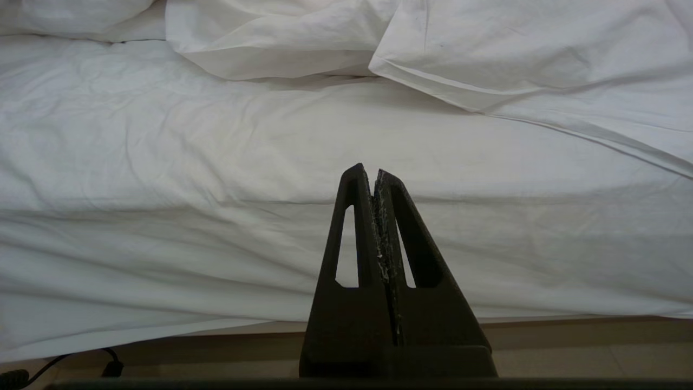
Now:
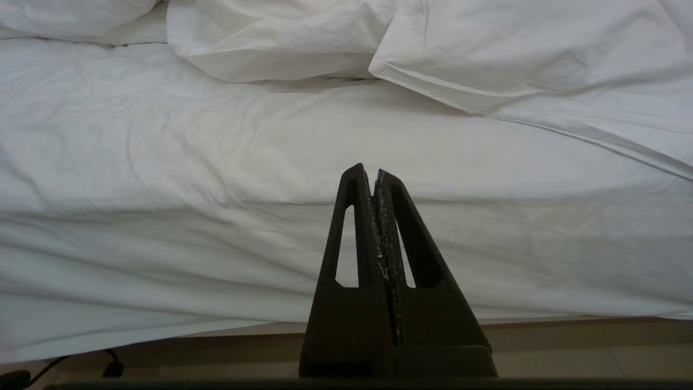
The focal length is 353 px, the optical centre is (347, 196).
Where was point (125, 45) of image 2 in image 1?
[124, 42]
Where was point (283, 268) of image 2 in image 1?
[283, 267]
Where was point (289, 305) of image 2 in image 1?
[288, 304]
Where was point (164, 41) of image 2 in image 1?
[163, 38]
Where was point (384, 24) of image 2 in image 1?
[384, 21]
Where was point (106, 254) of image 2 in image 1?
[105, 253]
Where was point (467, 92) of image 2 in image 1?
[468, 90]
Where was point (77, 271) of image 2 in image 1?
[76, 269]
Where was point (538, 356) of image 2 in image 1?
[538, 355]
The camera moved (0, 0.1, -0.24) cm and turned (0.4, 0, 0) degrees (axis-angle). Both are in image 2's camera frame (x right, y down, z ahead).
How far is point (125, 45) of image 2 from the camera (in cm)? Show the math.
Match in image 1: (124, 42)
Lens distortion: small
With the camera's turn undone = (124, 42) rotated by (-0.4, 0, 0) degrees = (125, 45)
Disparity in x = 125 - 125 = 0 px, too small to triangulate
Depth: about 61.0 cm
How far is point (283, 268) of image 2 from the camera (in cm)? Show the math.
Match in image 1: (283, 267)
Lens distortion: small
With the camera's turn undone = (283, 267) rotated by (-0.4, 0, 0) degrees = (283, 270)
Disparity in y = 270 - 268 = 2 px, too small to triangulate
Depth: about 42.0 cm
